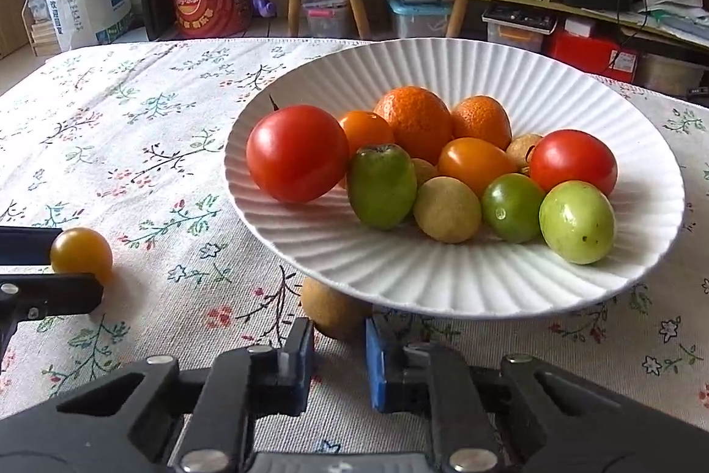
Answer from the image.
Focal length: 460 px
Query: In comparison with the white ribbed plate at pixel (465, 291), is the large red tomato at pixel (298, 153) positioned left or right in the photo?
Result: left
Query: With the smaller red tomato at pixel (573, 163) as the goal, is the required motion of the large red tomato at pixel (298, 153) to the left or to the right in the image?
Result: right
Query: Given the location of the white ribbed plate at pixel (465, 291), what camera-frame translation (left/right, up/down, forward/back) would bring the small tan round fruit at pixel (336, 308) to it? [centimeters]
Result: right 4.0 centimeters, then up 0.7 centimeters, then back 1.3 centimeters
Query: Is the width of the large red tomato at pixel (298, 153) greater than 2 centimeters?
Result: yes
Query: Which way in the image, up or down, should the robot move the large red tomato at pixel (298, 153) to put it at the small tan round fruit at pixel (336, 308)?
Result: down
